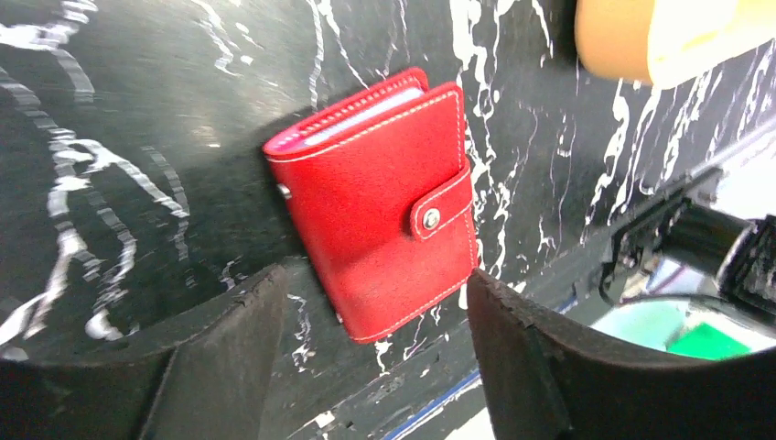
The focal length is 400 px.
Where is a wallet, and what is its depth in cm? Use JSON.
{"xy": [374, 212], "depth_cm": 15.6}
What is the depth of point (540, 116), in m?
0.224
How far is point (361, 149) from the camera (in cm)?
14.1
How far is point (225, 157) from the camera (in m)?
0.135
